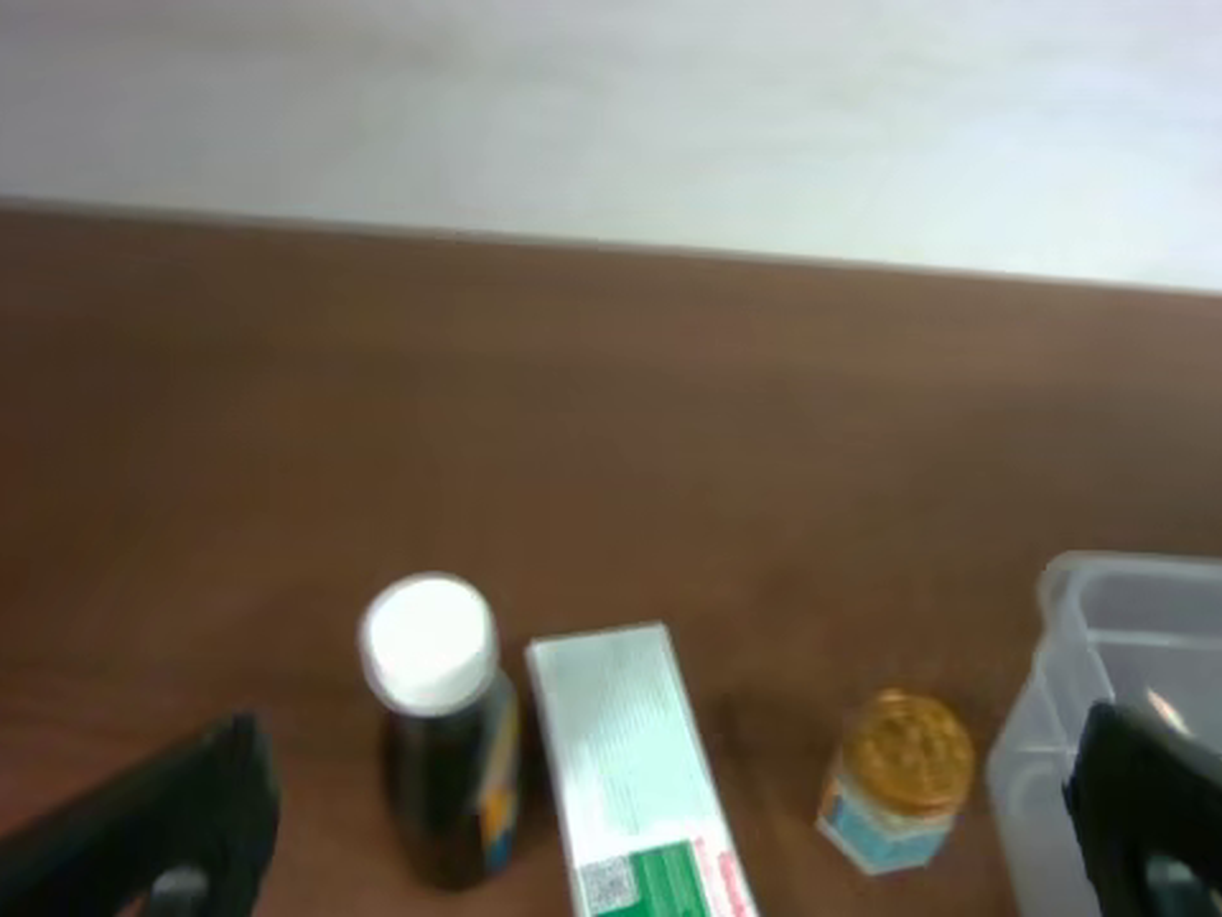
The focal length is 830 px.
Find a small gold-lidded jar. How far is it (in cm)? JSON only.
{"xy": [902, 767], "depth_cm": 25.5}
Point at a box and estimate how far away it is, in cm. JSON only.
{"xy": [655, 867], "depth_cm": 24.7}
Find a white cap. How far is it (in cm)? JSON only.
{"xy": [428, 645], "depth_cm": 20.8}
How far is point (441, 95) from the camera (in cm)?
55.5
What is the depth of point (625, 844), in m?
0.252
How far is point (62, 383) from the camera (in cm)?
44.8
